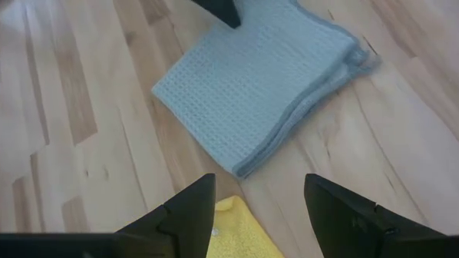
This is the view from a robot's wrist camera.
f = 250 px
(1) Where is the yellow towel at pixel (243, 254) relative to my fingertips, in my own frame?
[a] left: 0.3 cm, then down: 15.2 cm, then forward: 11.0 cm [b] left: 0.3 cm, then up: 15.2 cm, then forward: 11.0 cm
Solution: [a]
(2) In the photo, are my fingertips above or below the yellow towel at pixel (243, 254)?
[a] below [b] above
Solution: [b]
